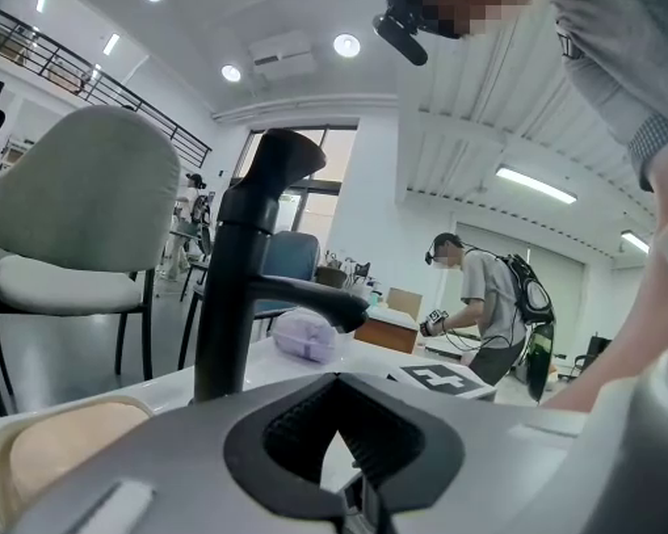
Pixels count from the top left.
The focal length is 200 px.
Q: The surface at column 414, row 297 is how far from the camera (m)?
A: About 3.4 meters.
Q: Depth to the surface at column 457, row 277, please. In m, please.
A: About 3.4 meters.
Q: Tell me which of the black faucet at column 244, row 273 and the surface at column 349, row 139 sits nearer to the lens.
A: The black faucet at column 244, row 273.
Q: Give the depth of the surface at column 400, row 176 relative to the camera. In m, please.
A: About 2.8 meters.
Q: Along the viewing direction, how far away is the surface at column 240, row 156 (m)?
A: About 4.9 meters.
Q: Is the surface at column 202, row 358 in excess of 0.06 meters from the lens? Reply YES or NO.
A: YES.
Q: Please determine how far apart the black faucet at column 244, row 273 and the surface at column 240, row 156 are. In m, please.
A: About 6.3 meters.
